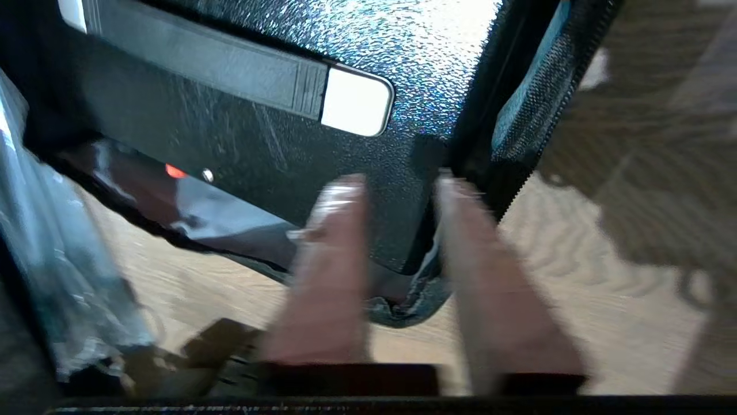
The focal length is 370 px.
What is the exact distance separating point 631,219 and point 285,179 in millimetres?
265

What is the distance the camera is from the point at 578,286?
326mm

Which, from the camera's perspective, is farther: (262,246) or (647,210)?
(647,210)

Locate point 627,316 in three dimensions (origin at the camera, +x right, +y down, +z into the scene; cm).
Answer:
(22.7, 9.6, 32.2)

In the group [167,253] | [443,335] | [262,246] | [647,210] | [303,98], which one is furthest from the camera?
[167,253]

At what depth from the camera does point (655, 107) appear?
24.5cm

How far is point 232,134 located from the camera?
18.7 centimetres

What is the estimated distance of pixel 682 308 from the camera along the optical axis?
0.301 metres

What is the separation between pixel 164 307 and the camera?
24.23 inches

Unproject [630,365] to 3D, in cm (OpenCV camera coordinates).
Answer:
(24.6, 14.8, 34.3)

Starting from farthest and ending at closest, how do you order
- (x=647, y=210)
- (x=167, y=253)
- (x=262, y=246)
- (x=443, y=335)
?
(x=167, y=253) → (x=443, y=335) → (x=647, y=210) → (x=262, y=246)

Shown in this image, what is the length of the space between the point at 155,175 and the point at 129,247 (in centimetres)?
42.8

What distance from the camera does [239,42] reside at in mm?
160

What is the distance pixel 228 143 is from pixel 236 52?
4.8 cm

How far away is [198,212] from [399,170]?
0.140 m

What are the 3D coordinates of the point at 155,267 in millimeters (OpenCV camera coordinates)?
(-334, 93, 575)

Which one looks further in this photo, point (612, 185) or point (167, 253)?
point (167, 253)

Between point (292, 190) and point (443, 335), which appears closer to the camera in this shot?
point (292, 190)

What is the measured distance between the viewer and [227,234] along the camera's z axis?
0.224 m

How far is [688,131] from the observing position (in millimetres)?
245

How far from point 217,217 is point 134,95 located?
79 mm

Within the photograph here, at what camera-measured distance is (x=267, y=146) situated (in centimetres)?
18.3

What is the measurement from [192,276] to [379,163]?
1.586 feet
